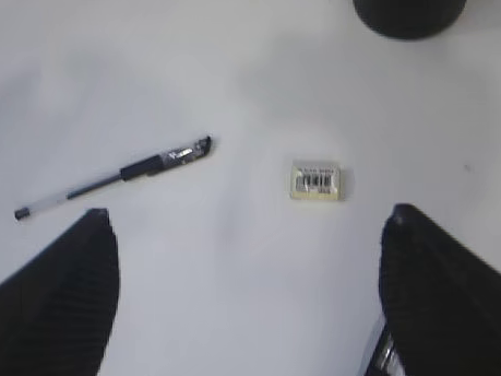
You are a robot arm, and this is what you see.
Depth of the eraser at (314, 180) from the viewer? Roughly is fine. Roughly 35 centimeters.
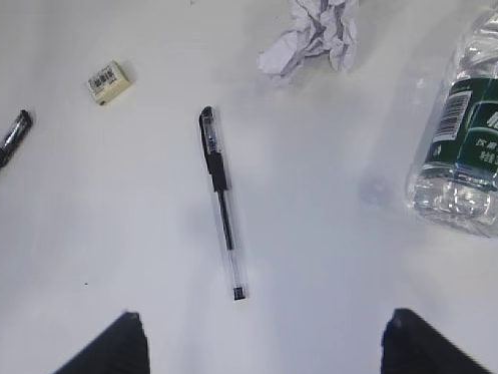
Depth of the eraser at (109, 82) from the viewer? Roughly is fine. Roughly 41 centimeters.
